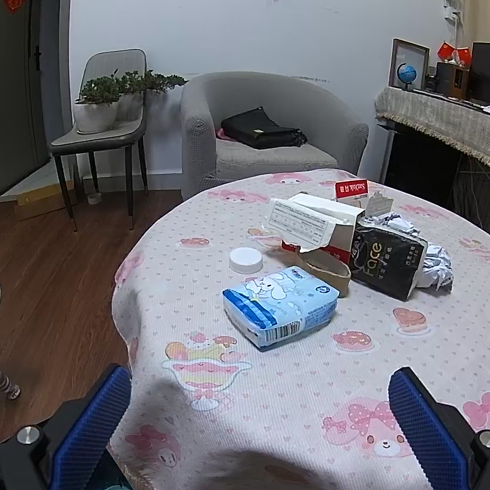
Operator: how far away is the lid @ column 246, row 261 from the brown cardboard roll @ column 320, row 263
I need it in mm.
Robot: 65 mm
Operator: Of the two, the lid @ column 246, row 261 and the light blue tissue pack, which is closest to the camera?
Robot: The light blue tissue pack
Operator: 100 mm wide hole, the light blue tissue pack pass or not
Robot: Yes
